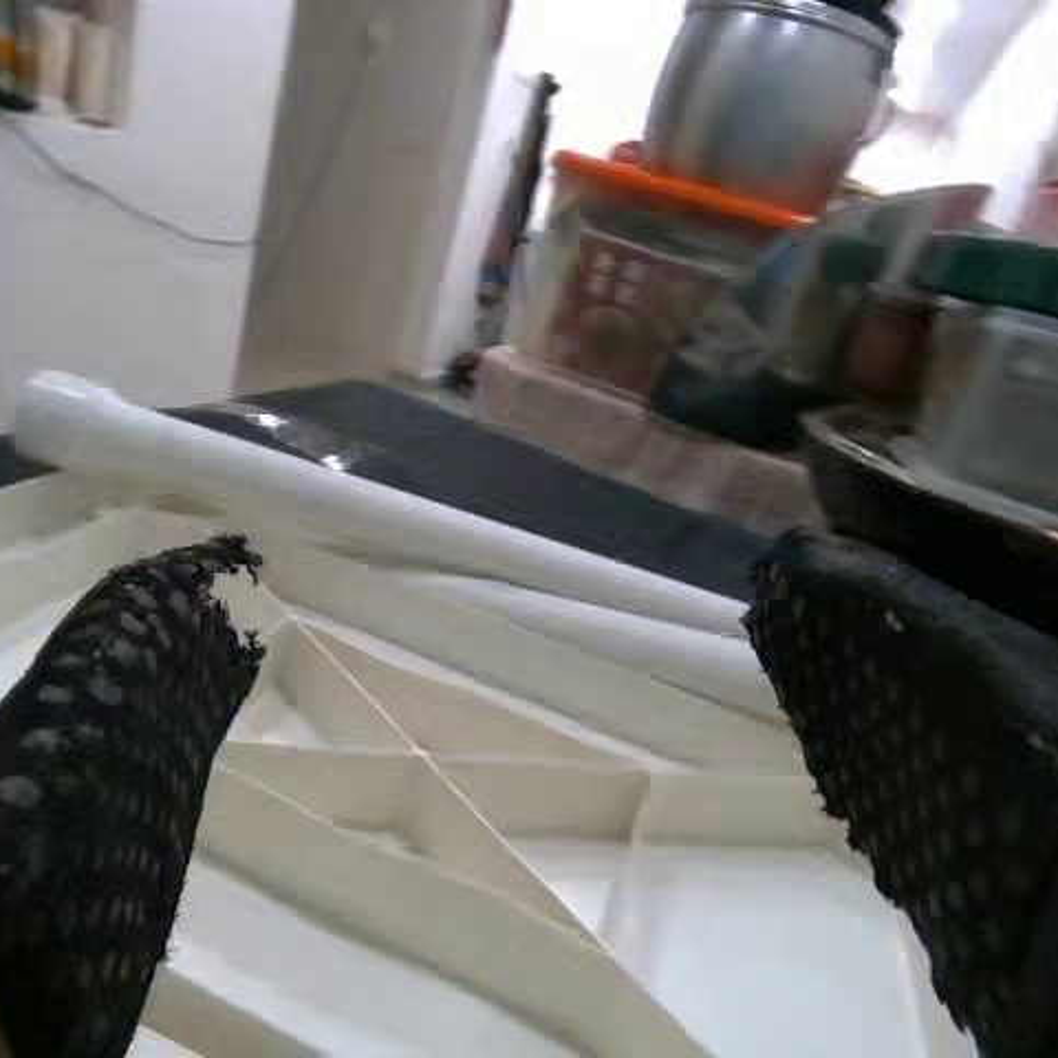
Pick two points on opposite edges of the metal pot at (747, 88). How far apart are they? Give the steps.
Physical size: about 23.5 cm
Edges: (667, 65), (868, 124)
Apparent size = sqrt((868 - 667)^2 + (124 - 65)^2) = 209 px
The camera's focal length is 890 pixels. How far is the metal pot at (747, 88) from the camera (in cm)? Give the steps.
Depth = focal length * physical size / apparent size = 890 * 23.5 / 209 = 100.1 cm
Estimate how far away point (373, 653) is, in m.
0.33
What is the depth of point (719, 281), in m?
1.00
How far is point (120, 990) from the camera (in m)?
0.07
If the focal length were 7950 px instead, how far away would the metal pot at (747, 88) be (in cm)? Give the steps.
Depth = focal length * physical size / apparent size = 7950 * 23.5 / 209 = 893.9 cm
